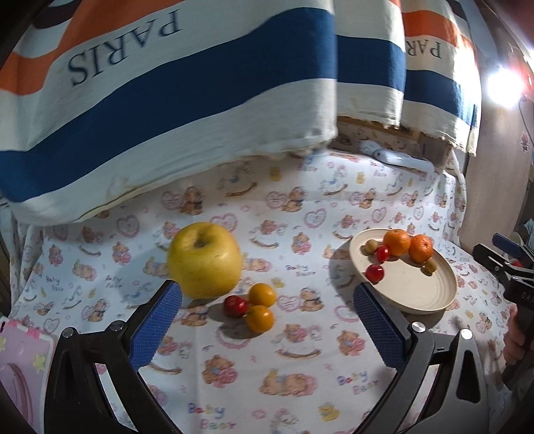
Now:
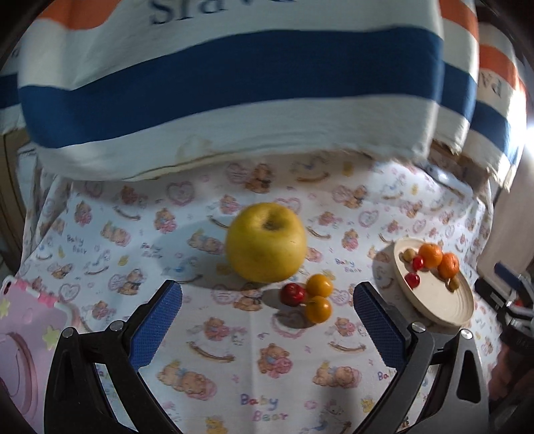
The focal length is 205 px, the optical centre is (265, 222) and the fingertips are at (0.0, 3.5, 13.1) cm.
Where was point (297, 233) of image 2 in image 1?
[223, 247]
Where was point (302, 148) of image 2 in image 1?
[204, 166]
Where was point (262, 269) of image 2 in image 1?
[200, 286]
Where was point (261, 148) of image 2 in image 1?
[168, 175]
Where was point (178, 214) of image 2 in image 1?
[130, 246]
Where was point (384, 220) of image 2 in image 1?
[334, 217]
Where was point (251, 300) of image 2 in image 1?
[197, 316]
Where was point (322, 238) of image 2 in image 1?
[270, 247]
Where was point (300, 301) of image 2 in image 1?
[242, 312]
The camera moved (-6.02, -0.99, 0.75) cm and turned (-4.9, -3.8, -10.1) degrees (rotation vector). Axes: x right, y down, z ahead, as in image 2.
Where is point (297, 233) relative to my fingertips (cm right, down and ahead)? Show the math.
In image 1: (223, 247)
Lens distortion: small
Corrected for the turn = (223, 247) rotated by (4.9, 3.8, 10.1) degrees = (235, 223)
Disparity in x = 235 - 297 = -62 px
Pixels from centre = 235 - 265 = -30 px
Depth = (focal length × move right - pixels from centre × move ahead) / disparity = (205 × (-6.02) - (-30) × 0.75) / (-62) = (-1234.1 - (-22.5)) / (-62) = -1211.6 / (-62) = 19.5 cm
Right of the camera = (x - centre x) × depth / focal length = (297 - 265) × 19.5 / 205 = 3.0 cm
Down from the camera = (y - centre y) × depth / focal length = (233 - 222) × 19.5 / 205 = 1.0 cm
From the fingertips = (right, down, depth) - fingertips = (3.0, 1.0, 19.5) - (0.0, 3.5, 13.1) = (3.0, -2.5, 6.4) cm
Would closing now pinch that exact spot? no
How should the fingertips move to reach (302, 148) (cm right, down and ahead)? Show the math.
In image 1: (204, 166)
Lens distortion: small
Corrected for the turn = (204, 166) rotated by (4.9, 3.8, 10.1) degrees = (229, 139)
Disparity in x = 229 - 302 = -73 px
Pixels from centre = 229 - 265 = -36 px
Depth = (focal length × move right - pixels from centre × move ahead) / disparity = (205 × (-6.02) - (-36) × 0.75) / (-73) = (-1234.1 - (-27)) / (-73) = -1207.1 / (-73) = 16.5 cm
Right of the camera ≈ 3.1 cm
Down from the camera ≈ -6.3 cm
From the fingertips = (right, down, depth) - fingertips = (3.1, -6.3, 16.5) - (0.0, 3.5, 13.1) = (3.1, -9.8, 3.4) cm
Would closing now pinch that exact spot? no
